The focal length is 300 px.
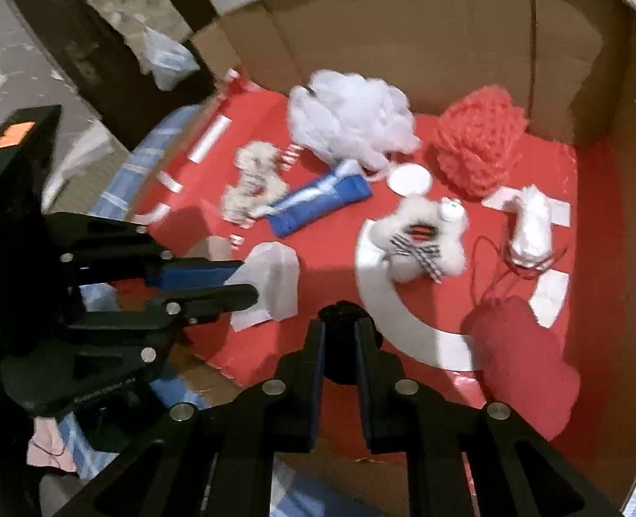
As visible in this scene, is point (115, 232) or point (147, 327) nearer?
point (147, 327)

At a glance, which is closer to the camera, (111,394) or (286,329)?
(111,394)

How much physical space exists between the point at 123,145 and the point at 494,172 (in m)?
1.327

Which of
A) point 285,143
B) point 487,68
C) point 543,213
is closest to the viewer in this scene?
point 543,213

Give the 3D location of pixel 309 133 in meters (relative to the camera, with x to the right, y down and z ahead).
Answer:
(-0.007, -0.084, 0.190)

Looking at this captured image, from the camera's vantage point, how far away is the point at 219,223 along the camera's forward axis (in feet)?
0.844

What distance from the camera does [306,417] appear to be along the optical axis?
7.1 cm

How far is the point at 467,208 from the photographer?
0.178 m

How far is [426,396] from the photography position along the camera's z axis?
0.237ft

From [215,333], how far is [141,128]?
4.223ft

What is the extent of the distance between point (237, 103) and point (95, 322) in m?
0.260

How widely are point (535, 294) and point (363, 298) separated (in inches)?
4.06

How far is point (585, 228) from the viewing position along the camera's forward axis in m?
0.133

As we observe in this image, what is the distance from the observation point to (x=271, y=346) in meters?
0.183

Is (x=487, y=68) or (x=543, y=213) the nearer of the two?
(x=543, y=213)

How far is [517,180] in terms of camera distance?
17.1 cm

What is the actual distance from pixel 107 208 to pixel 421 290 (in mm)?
489

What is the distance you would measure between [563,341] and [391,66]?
230 millimetres

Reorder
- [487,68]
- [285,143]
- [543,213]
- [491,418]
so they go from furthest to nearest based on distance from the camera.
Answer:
1. [285,143]
2. [487,68]
3. [543,213]
4. [491,418]

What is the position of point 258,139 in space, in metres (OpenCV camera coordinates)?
(-0.061, -0.118, 0.278)

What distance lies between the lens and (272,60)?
0.246 meters

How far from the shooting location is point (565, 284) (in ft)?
0.425

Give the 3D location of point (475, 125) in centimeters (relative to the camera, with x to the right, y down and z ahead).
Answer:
(9.4, -8.0, 15.0)
